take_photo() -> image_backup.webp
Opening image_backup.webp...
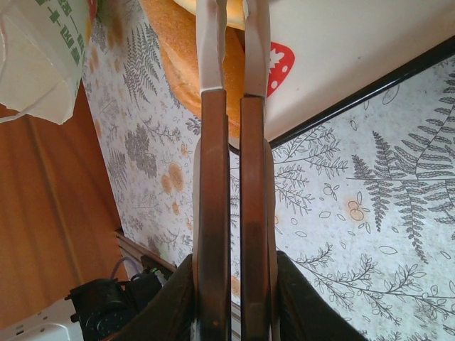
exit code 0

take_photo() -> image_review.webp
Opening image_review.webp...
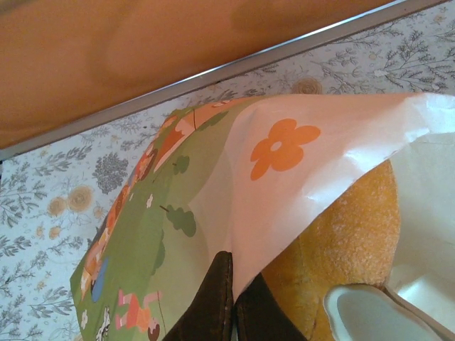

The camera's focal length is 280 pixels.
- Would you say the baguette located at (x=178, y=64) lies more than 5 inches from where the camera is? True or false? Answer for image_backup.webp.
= true
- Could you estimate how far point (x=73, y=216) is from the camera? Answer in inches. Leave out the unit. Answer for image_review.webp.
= 15.6
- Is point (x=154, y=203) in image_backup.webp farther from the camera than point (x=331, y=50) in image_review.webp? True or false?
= true
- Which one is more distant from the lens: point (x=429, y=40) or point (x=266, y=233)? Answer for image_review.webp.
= point (x=429, y=40)
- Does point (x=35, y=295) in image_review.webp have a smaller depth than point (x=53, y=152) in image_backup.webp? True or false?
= true
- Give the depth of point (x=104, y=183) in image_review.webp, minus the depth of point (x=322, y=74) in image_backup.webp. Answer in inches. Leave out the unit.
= 9.2
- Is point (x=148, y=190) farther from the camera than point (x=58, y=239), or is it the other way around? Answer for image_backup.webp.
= point (x=58, y=239)
